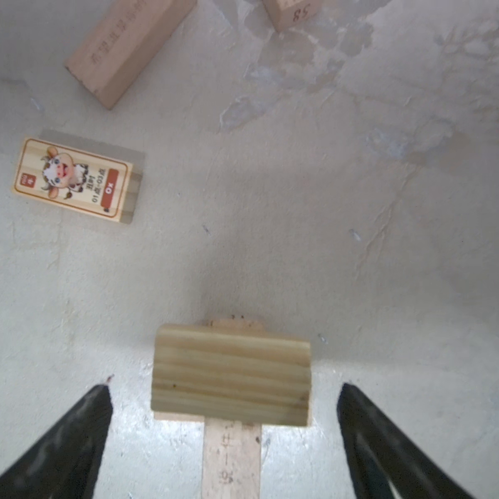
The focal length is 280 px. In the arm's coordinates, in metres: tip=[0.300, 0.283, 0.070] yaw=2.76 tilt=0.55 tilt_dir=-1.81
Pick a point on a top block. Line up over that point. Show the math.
Top block: pixel (230, 373)
Spot straight below the gripper: (224, 390)
Offset right in the picture ≈ 0.002 m
Offset up in the picture ≈ 0.005 m
Picture right, in the arm's axes = (cos(yaw), sin(yaw)) = (cos(2.76), sin(2.76)) = (-0.928, 0.372)
Picture up, in the arm's axes = (-sin(yaw), cos(yaw)) = (-0.372, -0.928)
Move = offset right × picture right + offset up × picture up = 0.002 × (-0.928, 0.372) + 0.005 × (-0.372, -0.928) = (-0.004, -0.004) m
New position = tip + move = (0.300, 0.283) + (-0.004, -0.004) = (0.296, 0.279) m
Distance to move = √((-0.004)² + (-0.004)²) = 0.006 m
Already lined up (within 0.02 m)? 0.006 < 0.02, so yes
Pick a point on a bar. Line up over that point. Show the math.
Bar: pixel (230, 458)
Spot straight below the gripper: (224, 390)
Offset right in the picture ≈ 0.001 m
Offset up in the picture ≈ -0.032 m
Picture right, in the arm's axes = (cos(yaw), sin(yaw)) = (cos(2.76), sin(2.76)) = (-0.928, 0.372)
Picture up, in the arm's axes = (-sin(yaw), cos(yaw)) = (-0.372, -0.928)
Move = offset right × picture right + offset up × picture up = 0.001 × (-0.928, 0.372) + (-0.032) × (-0.372, -0.928) = (0.011, 0.030) m
New position = tip + move = (0.300, 0.283) + (0.011, 0.030) = (0.311, 0.313) m
Distance to move = √(0.011² + 0.030²) = 0.032 m
Already lined up (within 0.02 m)? 0.032 ≥ 0.02, so no
